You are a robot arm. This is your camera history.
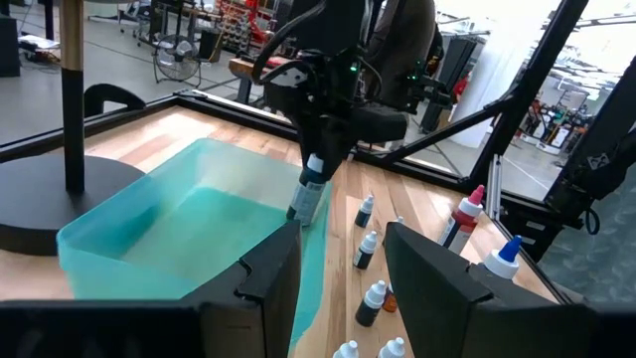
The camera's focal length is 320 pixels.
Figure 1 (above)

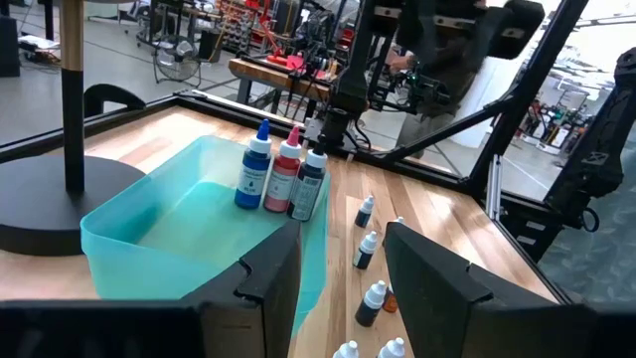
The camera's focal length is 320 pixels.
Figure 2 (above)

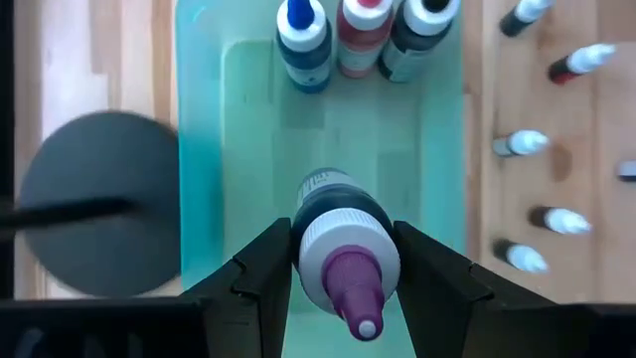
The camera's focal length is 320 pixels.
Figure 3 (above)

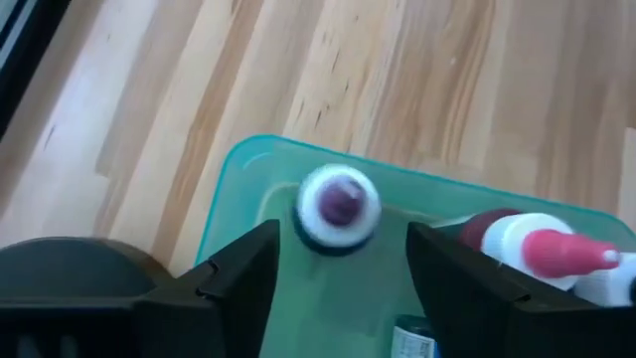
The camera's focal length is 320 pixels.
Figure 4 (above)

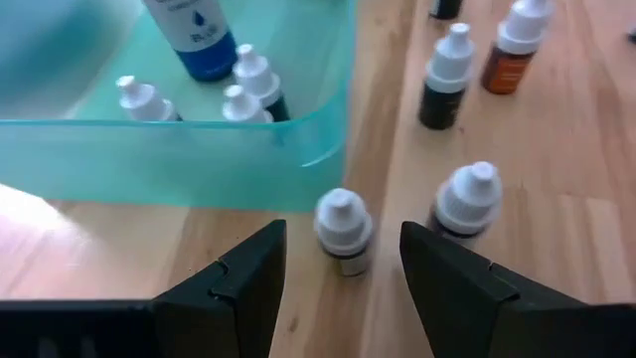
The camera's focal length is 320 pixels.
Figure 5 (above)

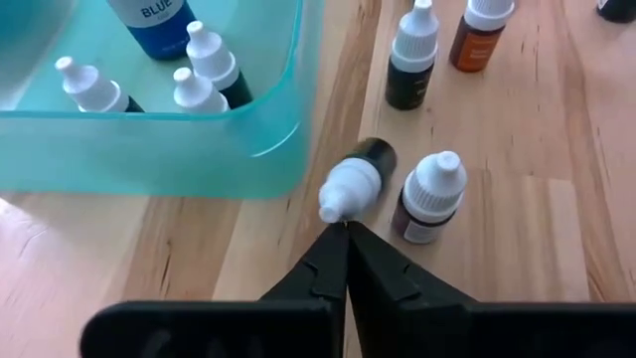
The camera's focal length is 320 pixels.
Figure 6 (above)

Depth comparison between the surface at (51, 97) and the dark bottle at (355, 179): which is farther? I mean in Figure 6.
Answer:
The surface at (51, 97)
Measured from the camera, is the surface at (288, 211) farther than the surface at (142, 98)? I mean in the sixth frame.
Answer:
No
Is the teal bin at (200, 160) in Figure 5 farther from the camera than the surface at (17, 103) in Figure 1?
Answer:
No
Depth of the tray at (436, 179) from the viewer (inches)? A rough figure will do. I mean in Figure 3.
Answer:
11 inches
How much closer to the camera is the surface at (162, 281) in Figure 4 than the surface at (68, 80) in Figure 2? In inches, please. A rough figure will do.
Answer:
4 inches
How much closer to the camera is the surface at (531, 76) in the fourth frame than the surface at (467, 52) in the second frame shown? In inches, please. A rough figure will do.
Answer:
4 inches
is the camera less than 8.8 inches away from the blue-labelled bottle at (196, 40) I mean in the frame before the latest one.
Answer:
Yes
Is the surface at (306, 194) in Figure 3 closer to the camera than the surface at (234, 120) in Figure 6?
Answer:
No
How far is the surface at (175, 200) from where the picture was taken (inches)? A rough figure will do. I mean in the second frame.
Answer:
16 inches
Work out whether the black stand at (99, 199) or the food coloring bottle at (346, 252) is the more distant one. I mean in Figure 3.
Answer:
The black stand
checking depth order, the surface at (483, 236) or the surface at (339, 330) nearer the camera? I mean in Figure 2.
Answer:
The surface at (339, 330)
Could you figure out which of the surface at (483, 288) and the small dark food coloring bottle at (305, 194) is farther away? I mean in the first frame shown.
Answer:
The small dark food coloring bottle at (305, 194)
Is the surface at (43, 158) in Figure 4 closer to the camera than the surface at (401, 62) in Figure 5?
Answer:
No
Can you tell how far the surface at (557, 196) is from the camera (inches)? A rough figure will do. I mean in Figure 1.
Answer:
32 inches
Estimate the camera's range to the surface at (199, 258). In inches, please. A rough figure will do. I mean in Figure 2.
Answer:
13 inches
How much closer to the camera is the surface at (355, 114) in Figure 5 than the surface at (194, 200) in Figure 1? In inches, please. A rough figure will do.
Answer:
10 inches
